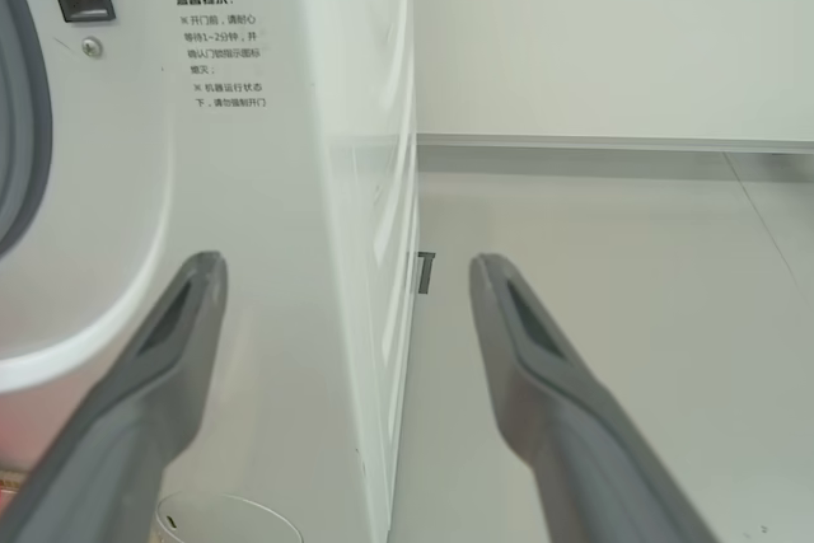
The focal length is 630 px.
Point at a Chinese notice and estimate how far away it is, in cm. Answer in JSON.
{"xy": [219, 32], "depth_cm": 22.0}
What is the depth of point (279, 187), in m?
0.255
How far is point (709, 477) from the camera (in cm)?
52.2
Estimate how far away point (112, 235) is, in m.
0.312
